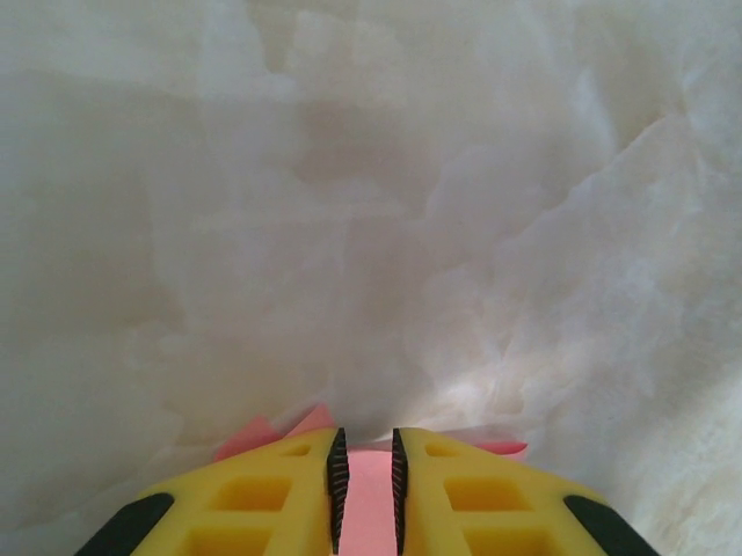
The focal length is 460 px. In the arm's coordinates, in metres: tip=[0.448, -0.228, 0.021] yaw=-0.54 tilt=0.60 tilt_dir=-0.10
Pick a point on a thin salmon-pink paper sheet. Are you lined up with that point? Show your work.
Thin salmon-pink paper sheet: pixel (366, 535)
Where the gripper would land if it went straight down: (358, 439)
Offset right in the picture ≈ 0.003 m
Offset up in the picture ≈ -0.026 m
Picture right, in the arm's axes = (cos(yaw), sin(yaw)) = (cos(-0.54), sin(-0.54)) = (0.858, -0.514)
Picture up, in the arm's axes = (-sin(yaw), cos(yaw)) = (0.514, 0.858)
Move = offset right * picture right + offset up * picture up = 0.003 * (0.858, -0.514) + (-0.026) * (0.514, 0.858) = (-0.011, -0.024) m
Goal = tip + move = (0.448, -0.228) + (-0.011, -0.024) = (0.437, -0.252) m
Length of the move = sqrt((-0.011)^2 + (-0.024)^2) = 0.026 m
Lined up (within 0.02 m)? 0.026 >= 0.02, so no
